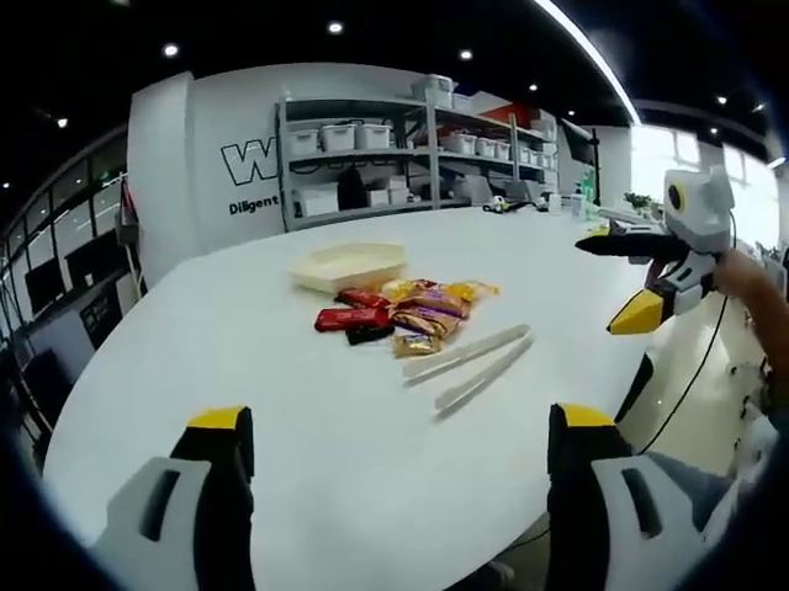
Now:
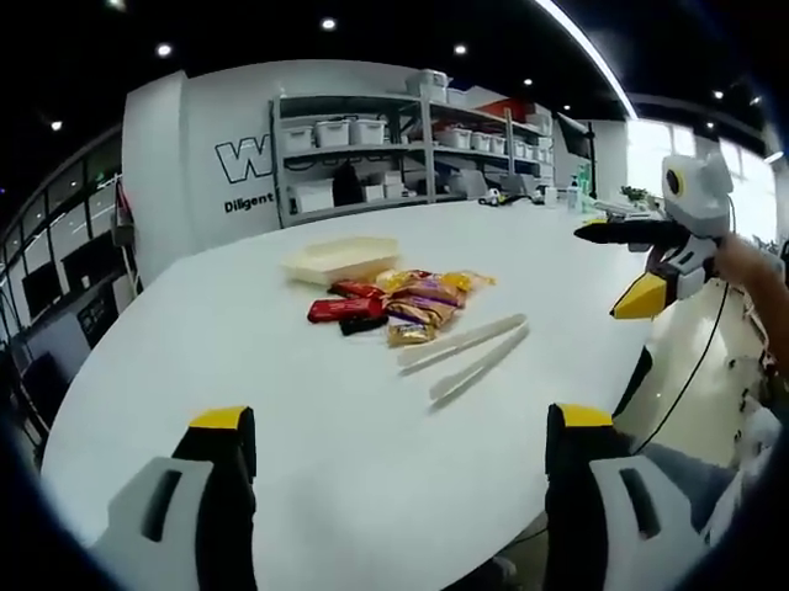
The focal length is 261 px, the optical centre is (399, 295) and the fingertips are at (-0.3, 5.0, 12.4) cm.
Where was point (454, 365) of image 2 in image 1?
[458, 377]
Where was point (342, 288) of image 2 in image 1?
[348, 297]
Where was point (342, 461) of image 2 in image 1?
[347, 467]
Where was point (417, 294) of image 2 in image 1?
[422, 305]
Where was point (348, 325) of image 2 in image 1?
[354, 335]
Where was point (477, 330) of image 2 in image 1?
[481, 341]
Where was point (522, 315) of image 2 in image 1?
[525, 326]
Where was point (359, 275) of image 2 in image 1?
[365, 284]
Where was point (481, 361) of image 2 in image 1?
[485, 372]
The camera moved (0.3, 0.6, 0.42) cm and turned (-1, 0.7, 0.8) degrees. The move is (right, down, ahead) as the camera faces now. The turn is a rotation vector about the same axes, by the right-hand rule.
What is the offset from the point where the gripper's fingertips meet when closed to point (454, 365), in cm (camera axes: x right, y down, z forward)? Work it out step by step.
Match in image 1: (458, 377)
Lens distortion: small
Without the rotation = (458, 377) rotated by (1, -0.7, -0.8) degrees = (455, 371)
Parallax in y = 371 - 365 = 6 px, too small to triangulate
Estimated depth ~ 20.3 cm
Right of the camera ~ 4.5 cm
Down from the camera ~ 5.7 cm
From the fingertips = (right, down, depth) - fingertips = (4.5, 5.7, 20.3) - (-0.3, 5.0, 12.4) = (4.8, 0.7, 7.9) cm
Between the fingers? no
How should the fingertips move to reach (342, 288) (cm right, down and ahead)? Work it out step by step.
Match in image 1: (348, 297)
Lens distortion: small
Without the rotation = (348, 297) rotated by (1, -0.7, -0.8) degrees = (345, 293)
Parallax in y = 293 - 288 = 5 px, too small to triangulate
Estimated depth ~ 33.5 cm
Right of the camera ~ -7.5 cm
Down from the camera ~ -0.9 cm
From the fingertips = (right, down, depth) - fingertips = (-7.5, -0.9, 33.5) - (-0.3, 5.0, 12.4) = (-7.2, -5.9, 21.1) cm
Between the fingers? no
